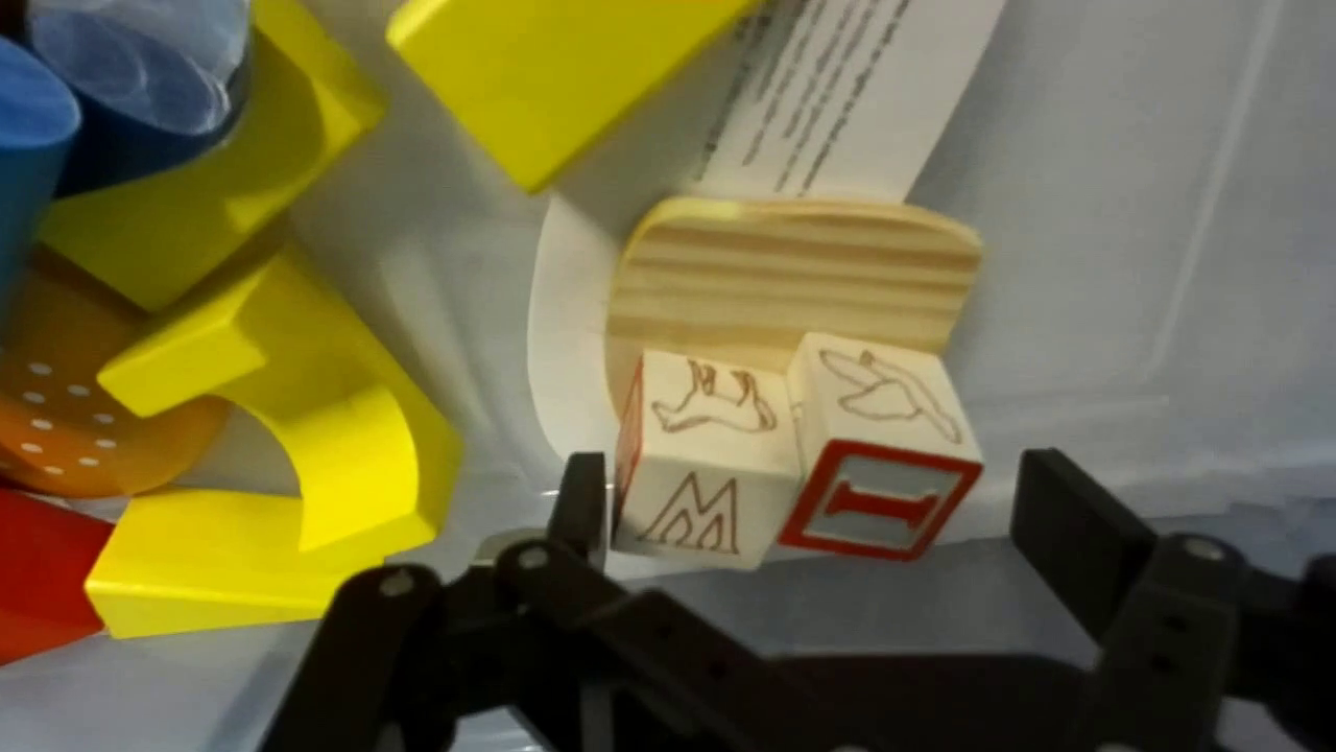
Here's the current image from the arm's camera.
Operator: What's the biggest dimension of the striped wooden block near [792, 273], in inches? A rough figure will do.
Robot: 3 in
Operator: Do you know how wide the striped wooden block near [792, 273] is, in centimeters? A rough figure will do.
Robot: 3 cm
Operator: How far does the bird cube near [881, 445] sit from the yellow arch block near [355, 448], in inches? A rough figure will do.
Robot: 4 in
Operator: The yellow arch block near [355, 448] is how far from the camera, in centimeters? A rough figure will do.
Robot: 16 cm
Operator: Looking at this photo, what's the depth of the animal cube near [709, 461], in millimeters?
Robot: 133 mm
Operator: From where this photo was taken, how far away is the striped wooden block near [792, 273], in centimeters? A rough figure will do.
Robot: 14 cm
